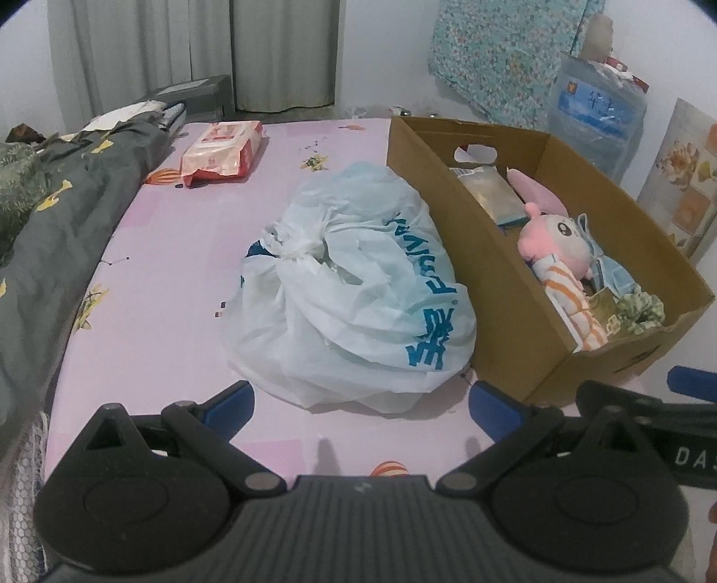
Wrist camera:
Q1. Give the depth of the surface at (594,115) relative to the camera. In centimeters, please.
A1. 56.4

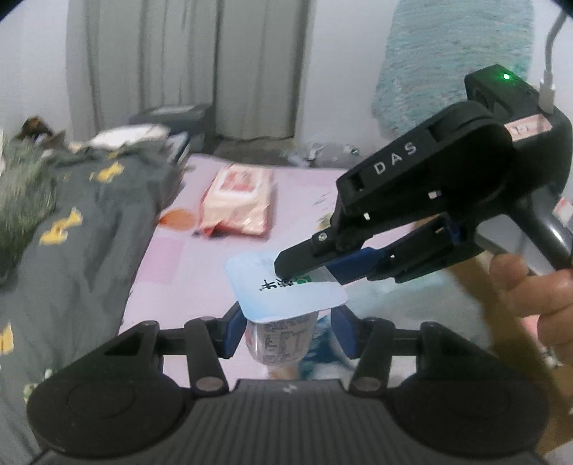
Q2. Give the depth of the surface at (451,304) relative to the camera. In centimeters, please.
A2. 20.2

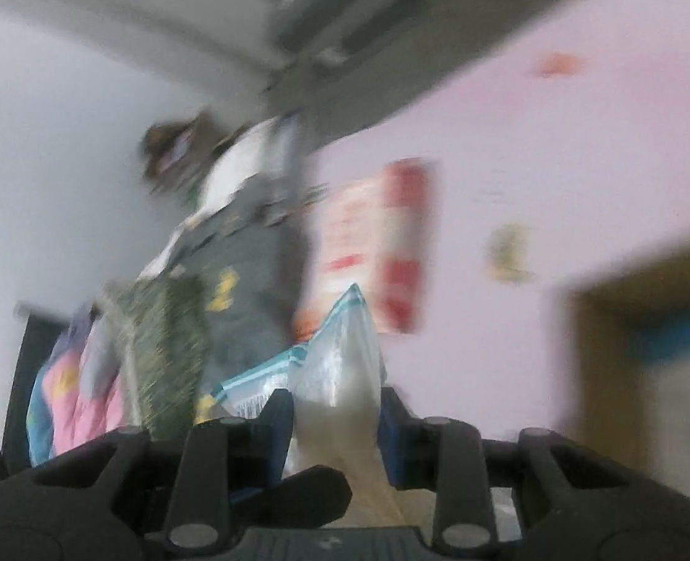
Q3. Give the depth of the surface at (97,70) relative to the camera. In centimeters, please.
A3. 223.1

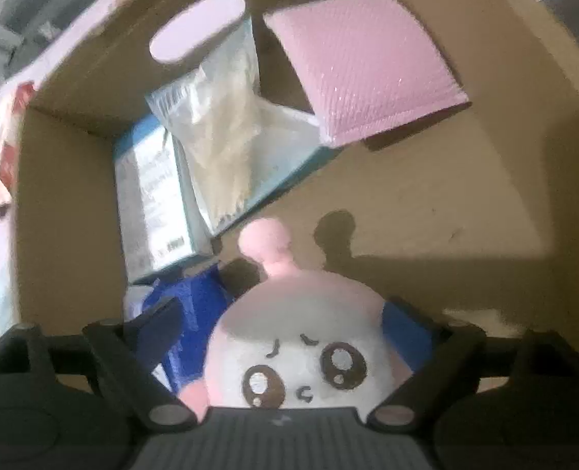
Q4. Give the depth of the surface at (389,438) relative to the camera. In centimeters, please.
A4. 5.4

